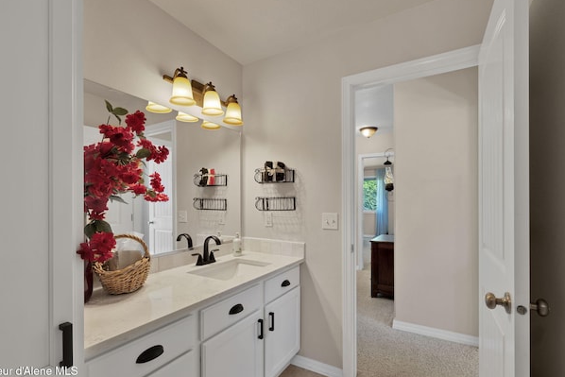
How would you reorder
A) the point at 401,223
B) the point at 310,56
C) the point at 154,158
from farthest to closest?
the point at 401,223 → the point at 310,56 → the point at 154,158

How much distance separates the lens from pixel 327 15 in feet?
6.13

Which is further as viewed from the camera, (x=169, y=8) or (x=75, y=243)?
(x=169, y=8)

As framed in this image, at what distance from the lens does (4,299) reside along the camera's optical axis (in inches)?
25.5

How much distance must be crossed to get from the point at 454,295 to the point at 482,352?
47.8 inches

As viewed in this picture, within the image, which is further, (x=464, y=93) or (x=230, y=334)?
(x=464, y=93)

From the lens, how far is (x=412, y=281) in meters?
2.77

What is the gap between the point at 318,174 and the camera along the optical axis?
6.98ft

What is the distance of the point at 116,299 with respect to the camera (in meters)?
1.28

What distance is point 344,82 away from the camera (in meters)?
2.01

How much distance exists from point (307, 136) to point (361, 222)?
274 centimetres

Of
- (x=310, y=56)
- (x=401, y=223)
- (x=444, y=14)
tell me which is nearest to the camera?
(x=444, y=14)

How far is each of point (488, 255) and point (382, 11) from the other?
1.58 meters

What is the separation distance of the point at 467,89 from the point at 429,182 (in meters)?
0.88

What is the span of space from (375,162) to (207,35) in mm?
6594

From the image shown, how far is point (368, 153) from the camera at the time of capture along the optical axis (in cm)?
521

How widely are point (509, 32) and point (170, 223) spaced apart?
6.27ft

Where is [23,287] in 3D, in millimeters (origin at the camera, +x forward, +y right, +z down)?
(678, -623, 238)

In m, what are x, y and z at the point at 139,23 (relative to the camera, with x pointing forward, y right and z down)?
(1.65, -0.84, -0.97)

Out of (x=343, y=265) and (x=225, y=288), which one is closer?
(x=225, y=288)

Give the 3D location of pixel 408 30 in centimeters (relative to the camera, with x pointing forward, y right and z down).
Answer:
(181, 81, -102)

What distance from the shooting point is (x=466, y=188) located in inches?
99.5

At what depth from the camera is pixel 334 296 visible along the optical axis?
2052mm
